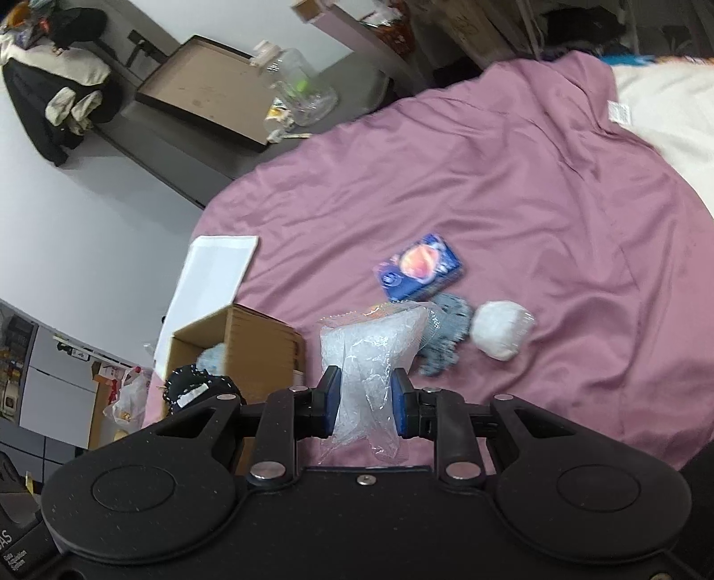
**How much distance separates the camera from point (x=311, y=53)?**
Looks like 82.1 cm.

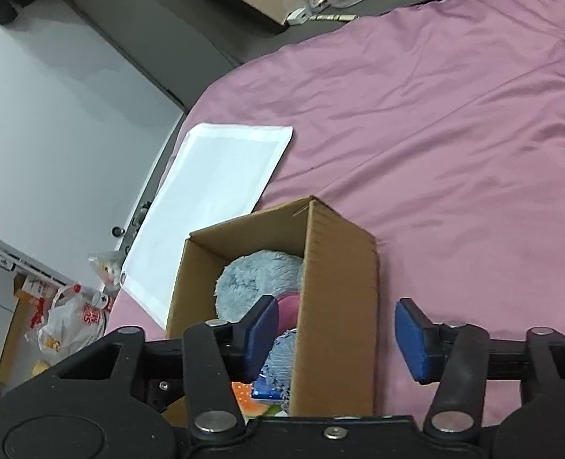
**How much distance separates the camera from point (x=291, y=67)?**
Looks like 58.5 cm.

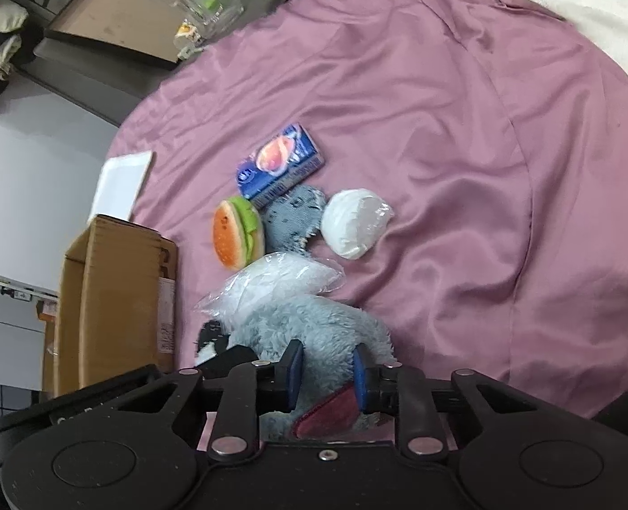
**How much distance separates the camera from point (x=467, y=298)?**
Looks like 16.1 cm.

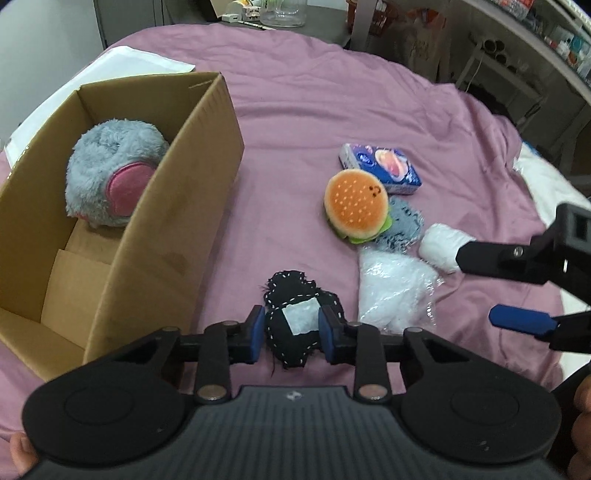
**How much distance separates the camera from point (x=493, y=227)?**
Looks like 25.6 cm.

